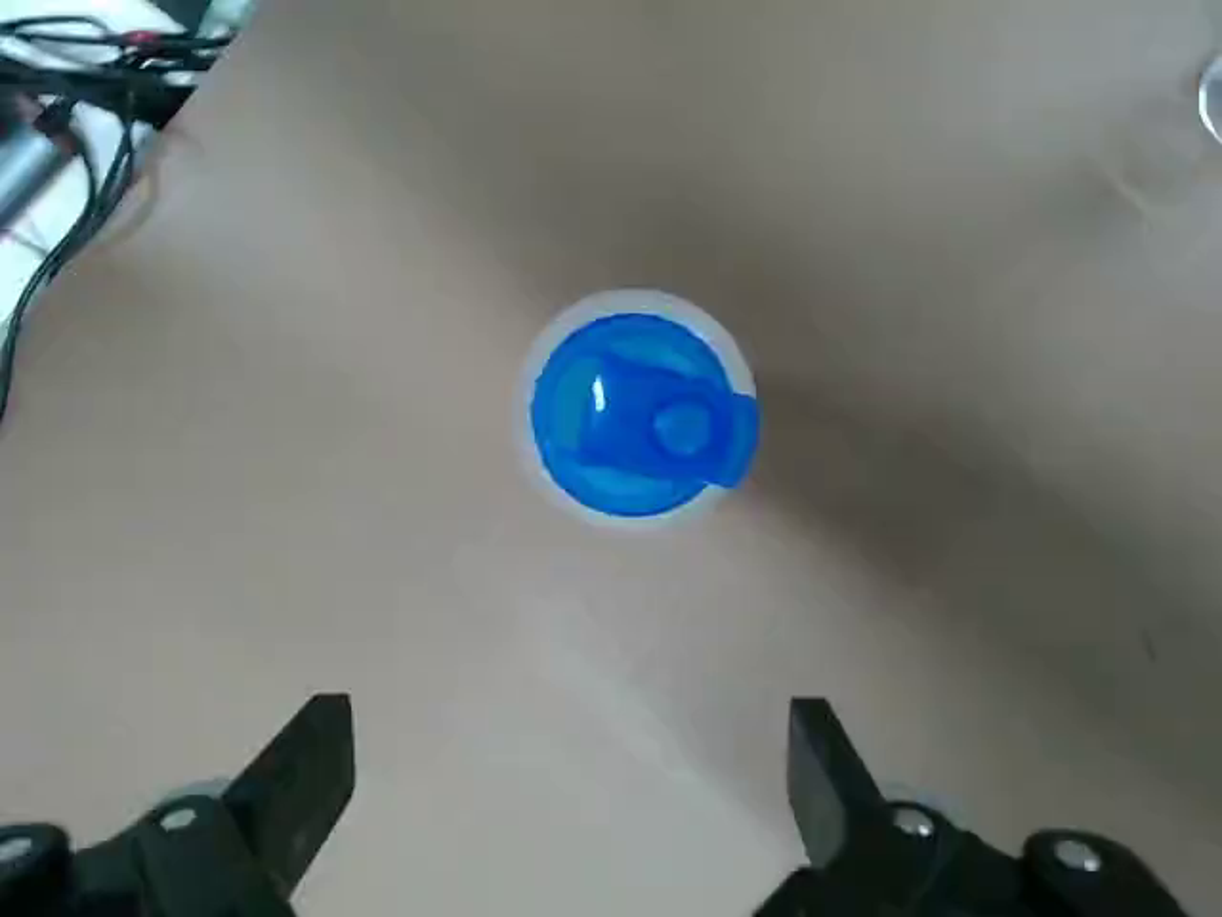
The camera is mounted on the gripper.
The camera is separated from the blue cap by 21 cm.
In reality, the blue cap is 6 cm wide.
